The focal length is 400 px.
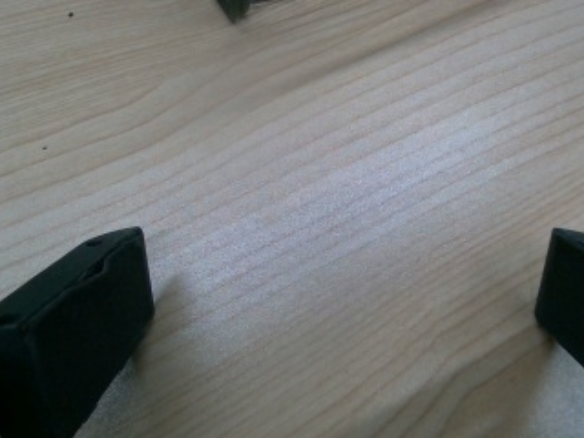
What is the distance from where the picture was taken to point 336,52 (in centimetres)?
13.4

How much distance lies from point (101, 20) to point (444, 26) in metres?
0.12

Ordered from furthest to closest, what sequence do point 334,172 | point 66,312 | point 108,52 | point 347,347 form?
point 108,52, point 334,172, point 347,347, point 66,312

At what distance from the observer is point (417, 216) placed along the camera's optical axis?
10.7 cm

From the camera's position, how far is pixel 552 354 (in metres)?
0.09

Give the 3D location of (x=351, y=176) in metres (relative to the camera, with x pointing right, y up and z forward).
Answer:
(0.017, 0.012, 0.113)

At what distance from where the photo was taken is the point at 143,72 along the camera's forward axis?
13.2 centimetres

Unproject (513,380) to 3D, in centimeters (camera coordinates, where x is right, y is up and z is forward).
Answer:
(5.1, -3.7, 8.8)

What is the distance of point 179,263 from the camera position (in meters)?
0.10

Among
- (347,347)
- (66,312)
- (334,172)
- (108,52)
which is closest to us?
(66,312)

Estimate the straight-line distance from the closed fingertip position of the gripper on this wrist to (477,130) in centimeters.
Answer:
5.6

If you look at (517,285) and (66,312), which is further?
(517,285)

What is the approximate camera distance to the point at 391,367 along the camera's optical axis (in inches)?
3.56

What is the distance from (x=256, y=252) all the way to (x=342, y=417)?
0.04m

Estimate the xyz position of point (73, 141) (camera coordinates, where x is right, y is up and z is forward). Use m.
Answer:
(-0.066, 0.023, 0.121)

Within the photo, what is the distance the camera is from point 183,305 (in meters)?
0.10

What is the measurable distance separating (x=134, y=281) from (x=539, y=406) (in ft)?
0.30

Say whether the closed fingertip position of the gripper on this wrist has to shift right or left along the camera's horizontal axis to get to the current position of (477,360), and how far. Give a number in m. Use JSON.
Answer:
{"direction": "right", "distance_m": 0.030}

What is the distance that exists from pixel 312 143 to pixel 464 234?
50 mm

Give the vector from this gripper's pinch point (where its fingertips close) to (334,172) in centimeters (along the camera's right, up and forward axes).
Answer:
(0.0, 2.1, 0.0)

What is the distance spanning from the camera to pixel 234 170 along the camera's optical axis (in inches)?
4.52

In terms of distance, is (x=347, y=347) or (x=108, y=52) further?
(x=108, y=52)

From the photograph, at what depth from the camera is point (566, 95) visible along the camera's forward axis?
12.4 centimetres

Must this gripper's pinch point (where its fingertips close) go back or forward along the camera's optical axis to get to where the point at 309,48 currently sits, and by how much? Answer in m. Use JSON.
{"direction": "forward", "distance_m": 0.022}

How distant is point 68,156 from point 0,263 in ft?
0.11

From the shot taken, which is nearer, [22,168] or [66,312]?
[66,312]

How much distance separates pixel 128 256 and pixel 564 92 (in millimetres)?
138
